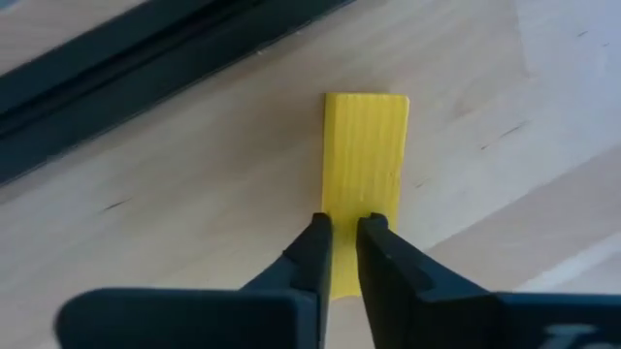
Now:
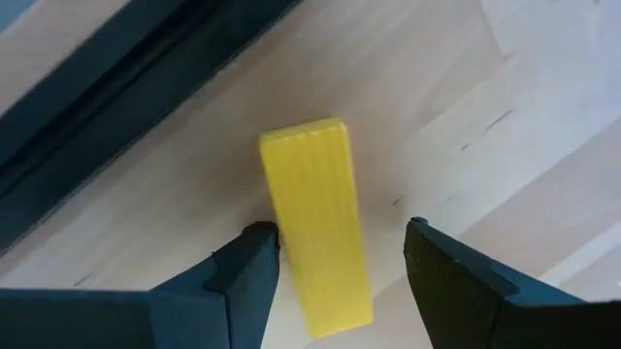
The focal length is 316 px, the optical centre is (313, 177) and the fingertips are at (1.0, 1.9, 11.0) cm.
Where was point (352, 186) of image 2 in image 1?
[401, 157]
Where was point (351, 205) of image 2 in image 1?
[396, 173]
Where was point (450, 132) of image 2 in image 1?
[473, 131]
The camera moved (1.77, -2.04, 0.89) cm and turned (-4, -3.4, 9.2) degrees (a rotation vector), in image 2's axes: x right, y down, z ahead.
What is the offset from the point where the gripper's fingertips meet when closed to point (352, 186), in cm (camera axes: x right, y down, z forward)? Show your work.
Match in image 1: (401, 157)
Lens distortion: small
With the camera's turn undone = (401, 157) rotated by (4, 3.4, -9.2) degrees = (416, 118)
Shift in y = 118 − 186 = -68 px
Pixels from centre = 118 − 177 = -59 px
Depth = (focal length × move down − pixels from centre × move ahead) / shift = (316 × (-2.04) − (-59) × 0.89) / (-68) = (-644.64 − (-52.51)) / (-68) = -592.13 / (-68) = 8.7 cm
Right of the camera = (x − centre x) × depth / focal length = (352 − 313) × 8.7 / 316 = 1.1 cm
Down from the camera = (y − centre y) × depth / focal length = (186 − 177) × 8.7 / 316 = 0.2 cm
Offset = (right, down, depth) − fingertips = (1.1, 0.2, 8.7) − (1.0, 1.9, 11.0) = (0.1, -1.7, -2.3) cm
Between the fingers? no
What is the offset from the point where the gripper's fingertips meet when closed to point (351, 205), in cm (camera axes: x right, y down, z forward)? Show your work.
Match in image 1: (396, 173)
Lens distortion: small
With the camera's turn undone = (396, 173) rotated by (4, 3.4, -9.2) degrees = (413, 136)
Shift in y = 136 − 205 = -69 px
Pixels from centre = 136 − 177 = -41 px
Depth = (focal length × move down − pixels from centre × move ahead) / shift = (316 × (-2.04) − (-41) × 0.89) / (-69) = (-644.64 − (-36.49)) / (-69) = -608.15 / (-69) = 8.8 cm
Right of the camera = (x − centre x) × depth / focal length = (351 − 313) × 8.8 / 316 = 1.1 cm
Down from the camera = (y − centre y) × depth / focal length = (205 − 177) × 8.8 / 316 = 0.8 cm
Offset = (right, down, depth) − fingertips = (1.1, 0.8, 8.8) − (1.0, 1.9, 11.0) = (0.1, -1.1, -2.2) cm
Between the fingers? no
